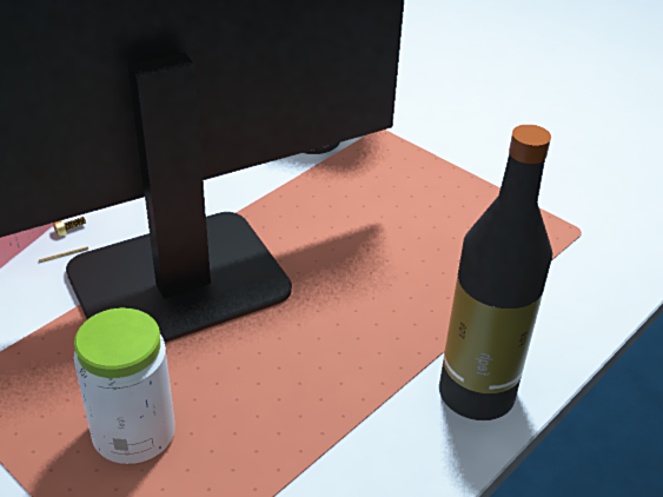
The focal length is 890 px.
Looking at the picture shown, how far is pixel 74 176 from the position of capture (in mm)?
846

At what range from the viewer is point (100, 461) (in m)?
0.810

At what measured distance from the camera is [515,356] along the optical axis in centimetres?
81.4

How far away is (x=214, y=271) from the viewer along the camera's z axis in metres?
0.998

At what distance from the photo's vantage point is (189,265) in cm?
95.0

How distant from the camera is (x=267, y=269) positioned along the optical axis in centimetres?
100.4

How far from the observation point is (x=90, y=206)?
2.873 ft

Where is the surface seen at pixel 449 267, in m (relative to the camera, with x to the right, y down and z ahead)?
(0.135, 0.022, 1.031)

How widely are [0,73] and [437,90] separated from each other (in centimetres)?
73.9

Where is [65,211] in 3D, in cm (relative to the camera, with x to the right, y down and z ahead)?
(-26.0, -3.6, 86.5)

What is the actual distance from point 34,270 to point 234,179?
282 millimetres

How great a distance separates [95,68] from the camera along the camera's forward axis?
31.17 inches

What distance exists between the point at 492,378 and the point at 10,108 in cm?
49.5

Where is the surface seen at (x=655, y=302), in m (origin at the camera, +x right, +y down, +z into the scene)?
(0.357, 0.059, 1.003)

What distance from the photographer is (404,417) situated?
866 mm
